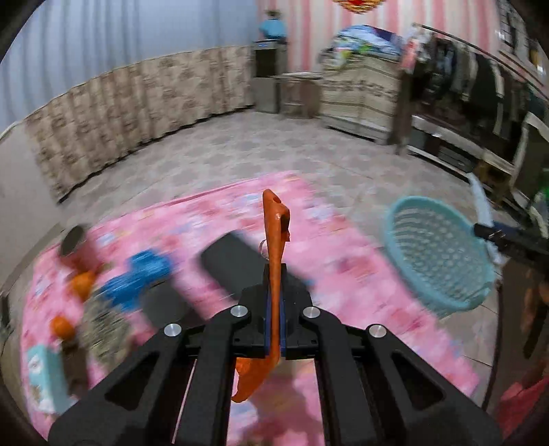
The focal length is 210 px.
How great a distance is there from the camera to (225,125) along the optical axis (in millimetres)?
2244

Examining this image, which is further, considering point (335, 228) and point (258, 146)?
point (258, 146)

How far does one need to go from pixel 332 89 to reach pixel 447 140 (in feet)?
4.077

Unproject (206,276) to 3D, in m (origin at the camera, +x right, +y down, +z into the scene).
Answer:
(-0.092, 0.079, 0.271)

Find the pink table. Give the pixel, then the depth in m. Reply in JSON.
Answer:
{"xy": [326, 261], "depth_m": 0.286}

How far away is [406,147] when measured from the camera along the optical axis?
1767mm

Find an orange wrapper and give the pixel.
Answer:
(275, 236)

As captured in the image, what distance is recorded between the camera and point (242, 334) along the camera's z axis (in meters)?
0.067

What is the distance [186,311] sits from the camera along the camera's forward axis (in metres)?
0.170

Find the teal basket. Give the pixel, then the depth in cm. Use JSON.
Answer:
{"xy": [436, 261], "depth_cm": 39.0}

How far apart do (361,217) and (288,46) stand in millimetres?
2493

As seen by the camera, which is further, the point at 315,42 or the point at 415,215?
the point at 315,42

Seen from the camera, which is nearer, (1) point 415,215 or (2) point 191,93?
(1) point 415,215

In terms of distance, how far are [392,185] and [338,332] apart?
1.504 m

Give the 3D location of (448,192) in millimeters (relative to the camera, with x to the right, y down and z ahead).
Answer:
(1396, -207, 1264)

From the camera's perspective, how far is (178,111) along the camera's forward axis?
6.726 ft

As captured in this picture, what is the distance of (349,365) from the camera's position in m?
0.048

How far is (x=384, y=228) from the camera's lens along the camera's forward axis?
30.6cm

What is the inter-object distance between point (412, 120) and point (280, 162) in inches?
53.99

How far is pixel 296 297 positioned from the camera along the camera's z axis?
8.6 cm
